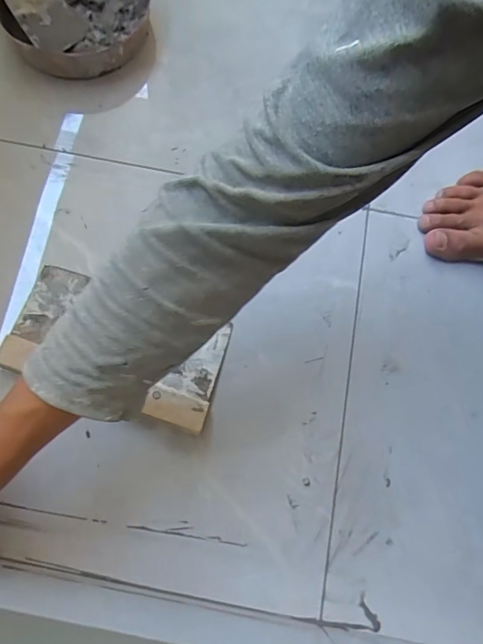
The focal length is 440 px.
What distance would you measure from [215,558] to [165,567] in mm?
45

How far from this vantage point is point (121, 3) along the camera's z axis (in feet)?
1.669

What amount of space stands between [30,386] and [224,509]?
0.703ft

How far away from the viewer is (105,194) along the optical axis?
45.5 centimetres

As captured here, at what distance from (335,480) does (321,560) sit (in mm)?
70

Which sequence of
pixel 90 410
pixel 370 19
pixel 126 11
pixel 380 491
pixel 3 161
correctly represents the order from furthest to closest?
pixel 126 11 → pixel 3 161 → pixel 380 491 → pixel 90 410 → pixel 370 19

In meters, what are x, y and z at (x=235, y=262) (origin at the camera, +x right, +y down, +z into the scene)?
(-0.004, -0.034, 0.259)

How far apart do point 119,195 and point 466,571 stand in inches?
19.19

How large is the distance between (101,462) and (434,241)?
1.292 ft

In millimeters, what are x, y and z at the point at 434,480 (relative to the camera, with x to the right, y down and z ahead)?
(179, 150, 425)

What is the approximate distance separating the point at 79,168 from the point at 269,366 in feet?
0.951

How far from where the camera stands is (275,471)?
40.5 cm

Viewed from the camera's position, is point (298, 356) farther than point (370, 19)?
Yes

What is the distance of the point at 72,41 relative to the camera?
0.490 meters

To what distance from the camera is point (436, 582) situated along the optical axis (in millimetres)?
399

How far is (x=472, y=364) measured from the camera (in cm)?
45.2

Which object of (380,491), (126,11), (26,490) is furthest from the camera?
(126,11)

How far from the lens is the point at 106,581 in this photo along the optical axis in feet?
1.173

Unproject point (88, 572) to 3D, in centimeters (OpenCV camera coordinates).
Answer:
(-13.2, 21.7, 36.0)

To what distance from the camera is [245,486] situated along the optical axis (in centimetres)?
39.8

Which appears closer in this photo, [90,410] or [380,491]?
[90,410]

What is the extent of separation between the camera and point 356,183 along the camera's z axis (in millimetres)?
216

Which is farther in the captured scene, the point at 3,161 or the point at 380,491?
the point at 3,161
